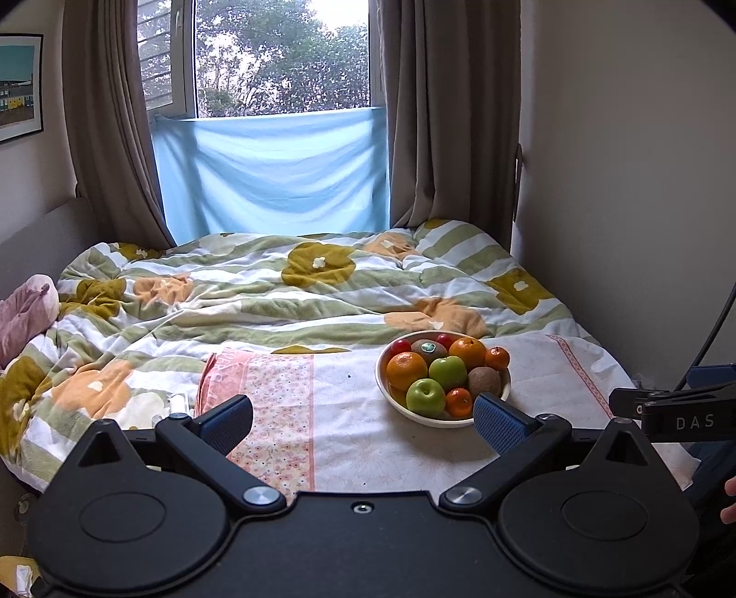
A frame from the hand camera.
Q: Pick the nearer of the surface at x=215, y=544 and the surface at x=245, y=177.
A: surface at x=215, y=544
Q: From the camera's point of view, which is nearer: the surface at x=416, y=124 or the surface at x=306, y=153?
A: surface at x=416, y=124
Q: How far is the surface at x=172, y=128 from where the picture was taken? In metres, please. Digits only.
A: 1.29
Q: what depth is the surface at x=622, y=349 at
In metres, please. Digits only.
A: 0.90
